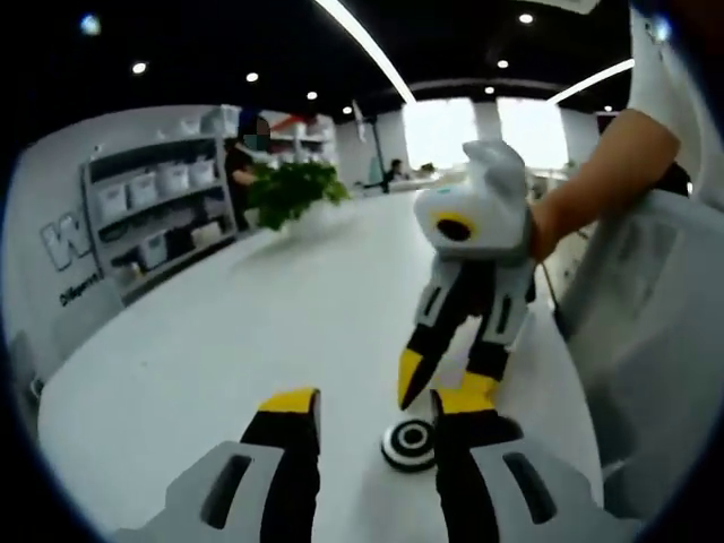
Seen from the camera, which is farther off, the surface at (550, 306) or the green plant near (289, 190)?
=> The green plant near (289, 190).
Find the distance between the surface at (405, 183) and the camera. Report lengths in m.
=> 3.165 metres.
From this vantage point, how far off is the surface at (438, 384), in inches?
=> 7.6 inches.
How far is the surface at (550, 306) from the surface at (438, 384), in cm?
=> 19.3 centimetres.
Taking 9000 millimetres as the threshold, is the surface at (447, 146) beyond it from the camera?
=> No.
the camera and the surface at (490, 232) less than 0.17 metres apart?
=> Yes.
